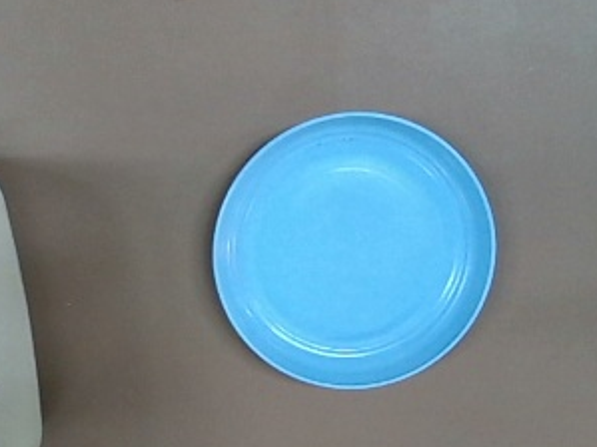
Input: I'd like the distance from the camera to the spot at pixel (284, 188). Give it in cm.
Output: 55.5
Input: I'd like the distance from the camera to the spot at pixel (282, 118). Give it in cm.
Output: 55.7
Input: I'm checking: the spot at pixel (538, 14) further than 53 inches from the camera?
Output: No.
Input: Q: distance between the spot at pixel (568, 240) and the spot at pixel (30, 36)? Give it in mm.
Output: 414
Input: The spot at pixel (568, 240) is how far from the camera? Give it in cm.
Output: 59.3
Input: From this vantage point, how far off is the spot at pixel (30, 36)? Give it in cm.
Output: 52.9
